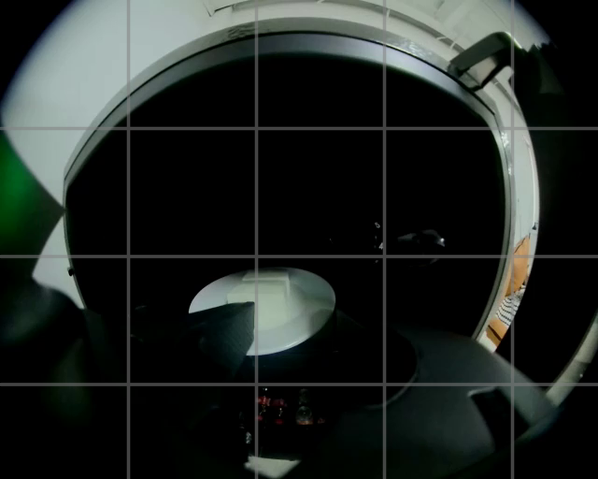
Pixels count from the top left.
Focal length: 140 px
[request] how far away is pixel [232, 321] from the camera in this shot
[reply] From where the picture was taken, pixel [232, 321] is about 0.064 meters away.
